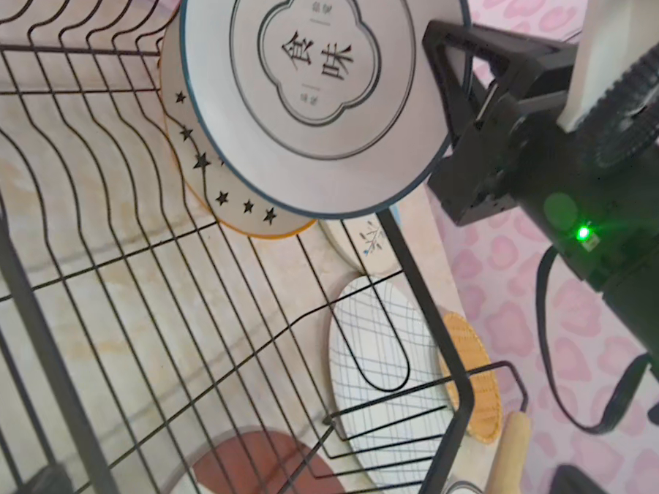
How far is the dark-rimmed plate at (321, 40) from where the picture was taken? Report lengths in meters. Leave out the unit.
Answer:
0.311
Between the starred plate at (230, 204) and the dark-rimmed plate at (321, 40), what's the distance? Report lengths in meters. Leave out the unit.
Answer:
0.187
Is point (425, 268) or is the starred plate at (230, 204) the farther one from the camera?
Answer:
point (425, 268)
So is point (263, 280) further from the camera than 0.23 metres, would you say?
Answer:
yes
I want the one farther from the camera, point (374, 134) or point (595, 73).
Answer:
point (374, 134)
I need to know which is nearer the camera, point (395, 345) or point (156, 270).
Answer:
point (156, 270)
camera to point (124, 341) distance pls
Report lengths in meters. Leave out the unit.
Answer:
0.370
How far does point (263, 280) sit from point (395, 345)? Report lengths in meters. Leave out the unit.
Answer:
0.232
